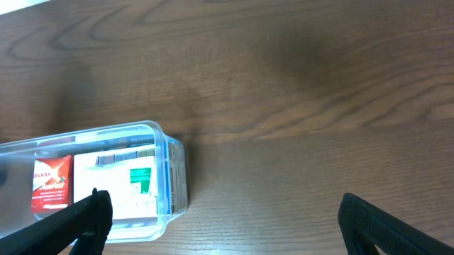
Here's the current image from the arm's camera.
How far forward along the gripper's axis does the red box @ <52, 180> sit relative to the gripper's fingertips in centimetres? Roughly is fine.
Answer: 19 cm more.
Along the gripper's pointing direction, how far is the fingertip plane from the container @ <131, 137> in centimetres? Roughly is fine.
Answer: 20 cm.
Operator question: is the red box @ <52, 180> to the gripper's left in this view? Write 1 for yes and 0 for no.
Answer: 1
